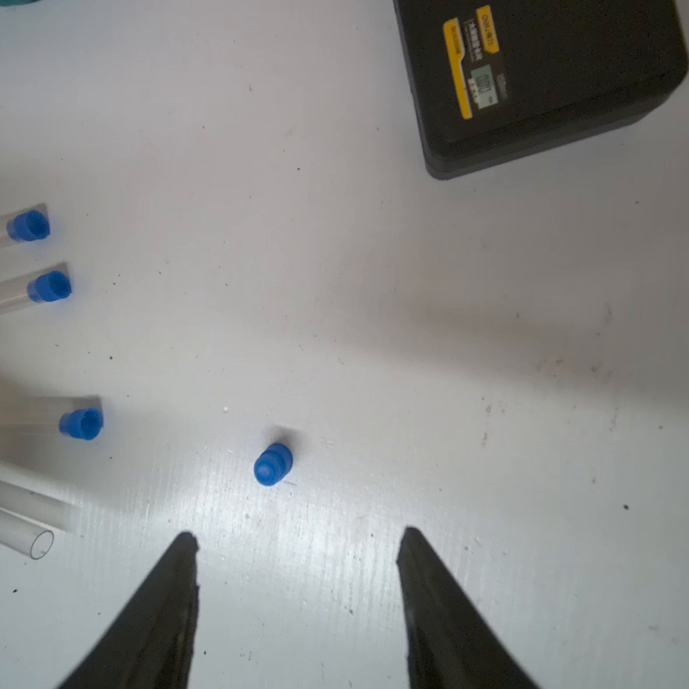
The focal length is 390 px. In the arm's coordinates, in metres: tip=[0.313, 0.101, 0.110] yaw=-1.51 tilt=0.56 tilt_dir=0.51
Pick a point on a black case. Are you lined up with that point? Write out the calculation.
Black case: pixel (556, 74)
Where the gripper would land: (345, 451)
Error right in the image ≈ 0.083 m
Error up in the image ≈ 0.144 m
Image right, in the arm's axes = (cos(yaw), sin(yaw)) = (cos(-1.51), sin(-1.51)) = (0.061, -0.998)
Image up, in the arm's axes = (-sin(yaw), cos(yaw)) = (0.998, 0.061)
Move = error right × image right + error up × image up = 0.083 × (0.061, -0.998) + 0.144 × (0.998, 0.061) = (0.149, -0.074) m
New position = tip + move = (0.313, 0.101) + (0.149, -0.074) = (0.462, 0.027) m
Distance to move = √(0.149² + (-0.074)²) = 0.166 m
Lined up (within 0.02 m)? 0.166 ≥ 0.02, so no
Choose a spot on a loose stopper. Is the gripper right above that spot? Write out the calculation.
Loose stopper: pixel (272, 465)
Where the gripper would land: (345, 451)
Error right in the image ≈ -0.032 m
Error up in the image ≈ -0.005 m
Image right, in the arm's axes = (cos(yaw), sin(yaw)) = (cos(-1.51), sin(-1.51)) = (0.061, -0.998)
Image up, in the arm's axes = (-sin(yaw), cos(yaw)) = (0.998, 0.061)
Move = error right × image right + error up × image up = -0.032 × (0.061, -0.998) + (-0.005) × (0.998, 0.061) = (-0.007, 0.032) m
New position = tip + move = (0.313, 0.101) + (-0.007, 0.032) = (0.306, 0.133) m
Distance to move = √((-0.007)² + 0.032²) = 0.033 m
Lined up (within 0.02 m)? 0.033 ≥ 0.02, so no
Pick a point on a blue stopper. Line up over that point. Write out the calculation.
Blue stopper: pixel (81, 423)
Where the gripper would land: (345, 451)
Error right in the image ≈ -0.149 m
Error up in the image ≈ 0.005 m
Image right, in the arm's axes = (cos(yaw), sin(yaw)) = (cos(-1.51), sin(-1.51)) = (0.061, -0.998)
Image up, in the arm's axes = (-sin(yaw), cos(yaw)) = (0.998, 0.061)
Move = error right × image right + error up × image up = -0.149 × (0.061, -0.998) + 0.005 × (0.998, 0.061) = (-0.004, 0.149) m
New position = tip + move = (0.313, 0.101) + (-0.004, 0.149) = (0.309, 0.250) m
Distance to move = √((-0.004)² + 0.149²) = 0.149 m
Lined up already (within 0.02 m)? 0.149 ≥ 0.02, so no
